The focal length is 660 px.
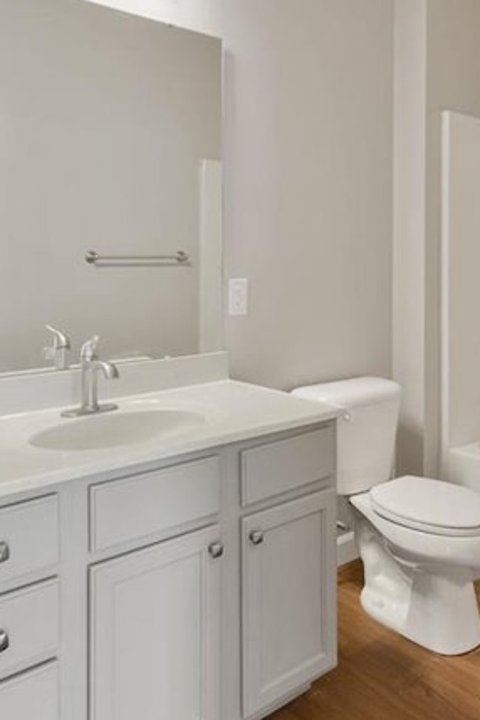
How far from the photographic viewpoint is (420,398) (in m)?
2.78

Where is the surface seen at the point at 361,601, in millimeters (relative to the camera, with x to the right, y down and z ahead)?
(439, 834, 2501)

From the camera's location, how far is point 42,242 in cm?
178

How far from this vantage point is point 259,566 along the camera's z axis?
5.68 ft

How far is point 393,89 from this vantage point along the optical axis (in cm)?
267

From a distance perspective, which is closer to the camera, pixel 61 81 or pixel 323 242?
pixel 61 81

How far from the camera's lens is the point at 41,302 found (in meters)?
1.80

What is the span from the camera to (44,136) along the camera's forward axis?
5.73 feet

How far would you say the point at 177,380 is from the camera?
210cm

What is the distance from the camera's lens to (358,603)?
252 cm

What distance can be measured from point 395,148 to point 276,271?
86 centimetres

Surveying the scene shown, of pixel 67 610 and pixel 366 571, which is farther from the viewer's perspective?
pixel 366 571

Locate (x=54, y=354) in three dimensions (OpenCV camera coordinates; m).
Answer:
(-0.51, -0.03, 1.83)

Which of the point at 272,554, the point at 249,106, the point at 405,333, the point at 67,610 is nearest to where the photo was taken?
the point at 67,610

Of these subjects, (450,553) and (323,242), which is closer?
(450,553)

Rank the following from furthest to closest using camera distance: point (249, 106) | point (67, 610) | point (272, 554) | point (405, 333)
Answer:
point (405, 333) > point (249, 106) > point (272, 554) > point (67, 610)

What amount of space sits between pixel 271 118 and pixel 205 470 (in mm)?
1331

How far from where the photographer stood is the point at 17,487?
1.26 meters

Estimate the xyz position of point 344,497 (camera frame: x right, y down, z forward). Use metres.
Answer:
(0.41, 0.50, 2.62)

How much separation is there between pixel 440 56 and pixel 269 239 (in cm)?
116

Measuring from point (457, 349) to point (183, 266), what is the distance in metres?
1.33

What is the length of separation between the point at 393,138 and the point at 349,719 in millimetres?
2091

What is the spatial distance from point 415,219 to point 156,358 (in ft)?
4.33
